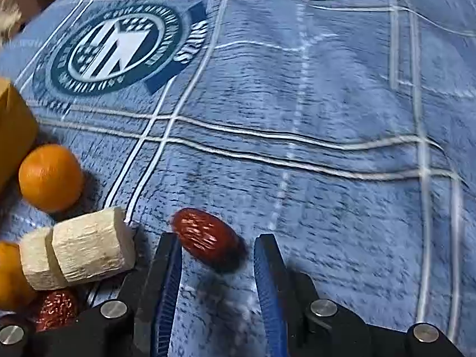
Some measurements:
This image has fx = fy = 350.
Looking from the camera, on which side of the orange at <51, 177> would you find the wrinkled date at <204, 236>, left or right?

right

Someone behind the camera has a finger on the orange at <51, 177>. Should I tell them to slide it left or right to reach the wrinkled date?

right

